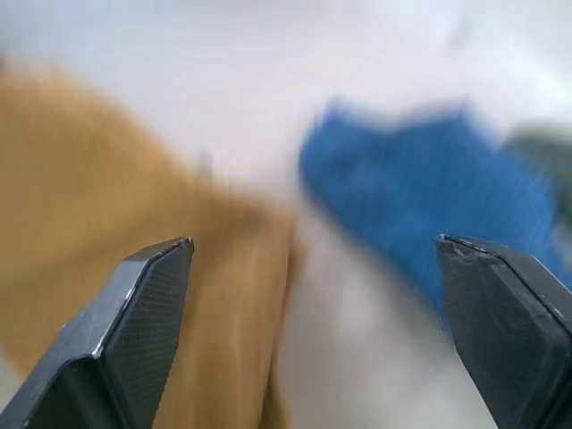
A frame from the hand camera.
Of pixel 332,234 and pixel 89,231, which is a longer way from the camera?
pixel 332,234
Who's farther from the camera here, pixel 346,118 or pixel 166,187?
pixel 346,118
What's the range from the camera to pixel 175,167?
5.5 inches
Under 13 inches from the camera, pixel 456,158?
yes
what depth is pixel 360,288 at
5.5 inches
distance from pixel 346,118 to pixel 456,158?
2.1 inches
